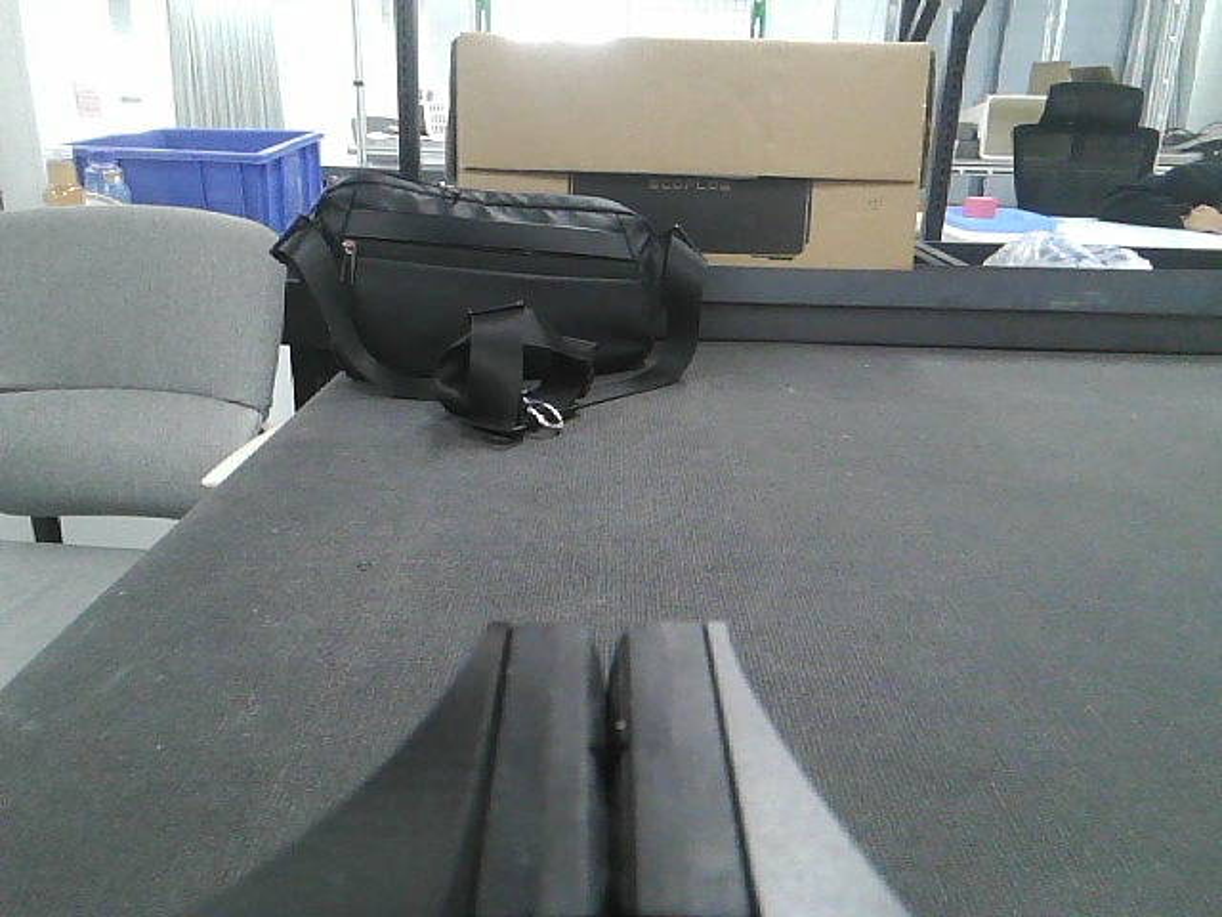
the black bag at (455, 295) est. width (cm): 32.5
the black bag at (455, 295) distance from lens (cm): 77.5
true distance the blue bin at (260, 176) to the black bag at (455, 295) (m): 0.793
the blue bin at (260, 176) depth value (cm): 142.1
